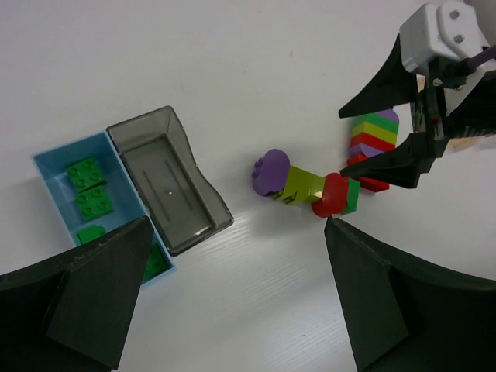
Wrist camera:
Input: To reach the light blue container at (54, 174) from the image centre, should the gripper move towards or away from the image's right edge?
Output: Away from
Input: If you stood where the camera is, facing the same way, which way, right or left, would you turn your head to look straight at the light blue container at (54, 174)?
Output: Left
